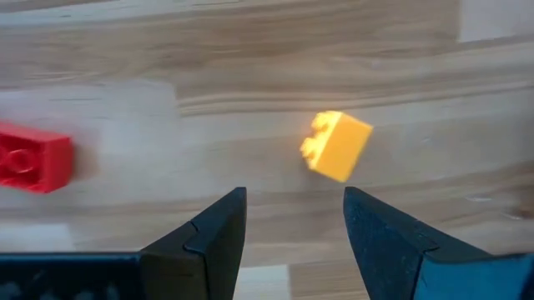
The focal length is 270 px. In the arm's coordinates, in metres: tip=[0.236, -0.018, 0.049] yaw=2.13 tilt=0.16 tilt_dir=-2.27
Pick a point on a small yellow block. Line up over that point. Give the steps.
Small yellow block: at (335, 146)
Going straight down, the gripper lands at: (294, 159)
Offset right in the image: about 0.020 m
Offset up in the image: about 0.015 m
Image right, in the arm's axes = (cos(yaw), sin(yaw)) = (cos(2.13), sin(2.13)) = (-0.531, 0.848)
Image up, in the arm's axes = (-sin(yaw), cos(yaw)) = (-0.848, -0.531)
Move = offset right * image right + offset up * image up = 0.020 * (-0.531, 0.848) + 0.015 * (-0.848, -0.531) = (-0.023, 0.009) m
New position = tip + move = (0.236, -0.018) + (-0.023, 0.009) = (0.213, -0.009) m
Length of the move = sqrt((-0.023)^2 + 0.009^2) = 0.025 m
Already lined up (within 0.02 m)? 0.025 >= 0.02, so no
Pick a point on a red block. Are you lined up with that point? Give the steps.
Red block: at (34, 162)
Going straight down, the gripper lands at: (294, 159)
Offset right in the image: about -0.149 m
Offset up in the image: about 0.002 m
Image right, in the arm's axes = (cos(yaw), sin(yaw)) = (cos(2.13), sin(2.13)) = (-0.531, 0.848)
Image up, in the arm's axes = (-sin(yaw), cos(yaw)) = (-0.848, -0.531)
Move = offset right * image right + offset up * image up = -0.149 * (-0.531, 0.848) + 0.002 * (-0.848, -0.531) = (0.077, -0.127) m
New position = tip + move = (0.236, -0.018) + (0.077, -0.127) = (0.313, -0.145) m
Length of the move = sqrt(0.077^2 + (-0.127)^2) = 0.149 m
Lined up (within 0.02 m)? 0.149 >= 0.02, so no
